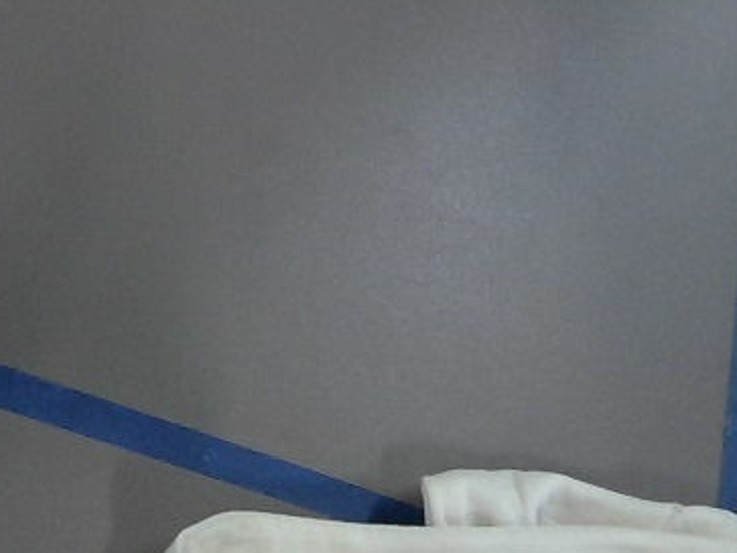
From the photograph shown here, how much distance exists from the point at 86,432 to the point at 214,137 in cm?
8.8

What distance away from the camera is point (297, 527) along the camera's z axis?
9.08 inches

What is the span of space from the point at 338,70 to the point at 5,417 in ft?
0.455

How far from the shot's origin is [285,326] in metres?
0.258

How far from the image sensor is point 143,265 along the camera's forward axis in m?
0.245

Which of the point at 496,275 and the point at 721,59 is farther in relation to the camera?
the point at 721,59

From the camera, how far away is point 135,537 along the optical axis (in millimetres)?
228

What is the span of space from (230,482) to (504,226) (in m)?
0.117

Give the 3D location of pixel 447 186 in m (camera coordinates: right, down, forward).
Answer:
(0.024, -0.028, 0.291)

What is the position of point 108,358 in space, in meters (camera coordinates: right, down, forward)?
(-0.066, 0.021, 0.236)

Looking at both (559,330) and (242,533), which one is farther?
(559,330)

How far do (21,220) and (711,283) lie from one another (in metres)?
0.223

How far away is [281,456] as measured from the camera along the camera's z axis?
0.249m

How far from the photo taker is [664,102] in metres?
0.336

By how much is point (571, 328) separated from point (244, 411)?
0.109m

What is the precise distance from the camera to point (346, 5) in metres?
0.291

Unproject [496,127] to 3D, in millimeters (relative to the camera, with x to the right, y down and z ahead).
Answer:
(40, -47, 304)

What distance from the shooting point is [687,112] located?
340mm

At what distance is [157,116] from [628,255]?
15.8 cm

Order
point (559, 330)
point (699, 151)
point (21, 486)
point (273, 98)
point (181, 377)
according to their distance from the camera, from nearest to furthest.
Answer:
1. point (21, 486)
2. point (181, 377)
3. point (273, 98)
4. point (559, 330)
5. point (699, 151)

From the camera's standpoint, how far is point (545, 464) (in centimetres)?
28.3

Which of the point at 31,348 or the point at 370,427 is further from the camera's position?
the point at 370,427

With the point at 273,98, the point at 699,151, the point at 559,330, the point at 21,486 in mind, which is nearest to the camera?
the point at 21,486
